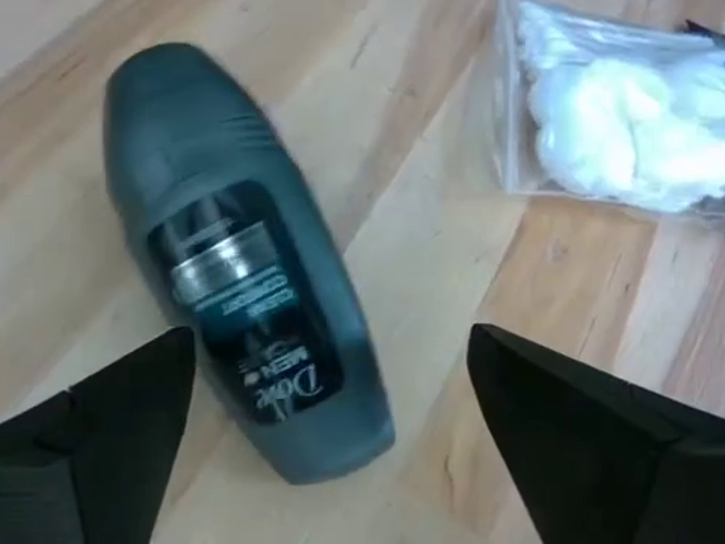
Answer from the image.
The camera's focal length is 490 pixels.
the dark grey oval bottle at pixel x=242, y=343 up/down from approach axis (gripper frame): 0.6 centimetres up.
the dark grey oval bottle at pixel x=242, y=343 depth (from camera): 10.0 centimetres.
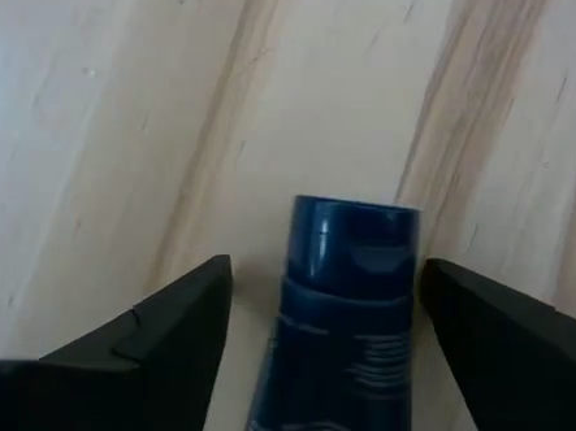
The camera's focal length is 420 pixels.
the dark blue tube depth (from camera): 8.8 centimetres.
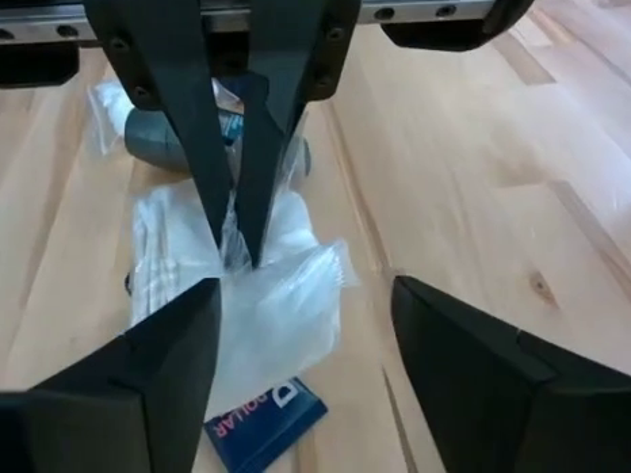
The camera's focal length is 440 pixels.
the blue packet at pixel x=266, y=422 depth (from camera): 17.8 centimetres.
